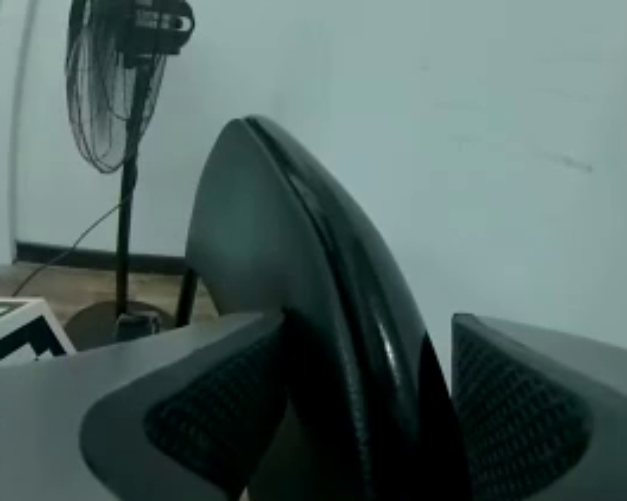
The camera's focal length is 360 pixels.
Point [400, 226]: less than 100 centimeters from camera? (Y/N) Y
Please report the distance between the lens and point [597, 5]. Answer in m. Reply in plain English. Measured from the camera, point [597, 5] is 0.220 meters away.
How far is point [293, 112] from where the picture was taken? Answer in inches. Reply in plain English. The distance from the camera to point [293, 112] is 39.1 inches.
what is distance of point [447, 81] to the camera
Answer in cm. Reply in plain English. Point [447, 81] has a depth from the camera of 42.2 centimeters.
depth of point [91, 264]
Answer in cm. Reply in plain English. From where the picture was taken, point [91, 264] is about 147.9 centimeters away.
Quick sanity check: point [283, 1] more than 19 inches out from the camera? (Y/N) Y
